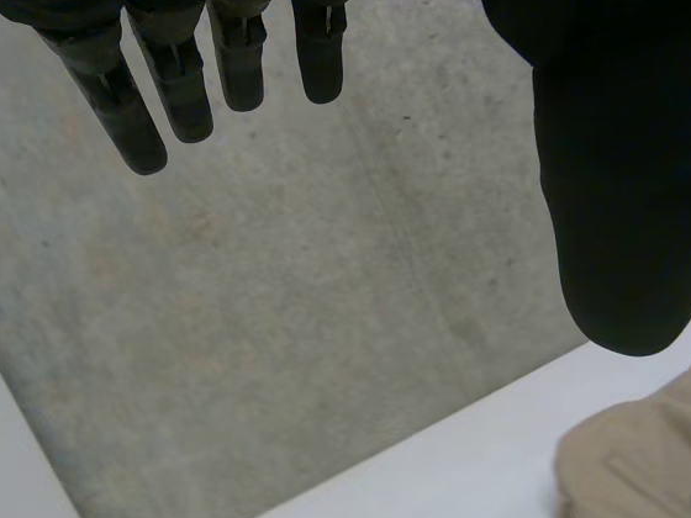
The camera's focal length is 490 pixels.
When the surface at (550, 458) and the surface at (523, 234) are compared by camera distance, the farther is the surface at (523, 234).
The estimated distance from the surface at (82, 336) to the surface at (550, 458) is sixty-two centimetres.
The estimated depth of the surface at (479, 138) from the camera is seventy-three centimetres.
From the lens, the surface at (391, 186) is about seventy-one centimetres away.
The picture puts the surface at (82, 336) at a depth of sixty-four centimetres.
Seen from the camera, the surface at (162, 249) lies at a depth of sixty-six centimetres.
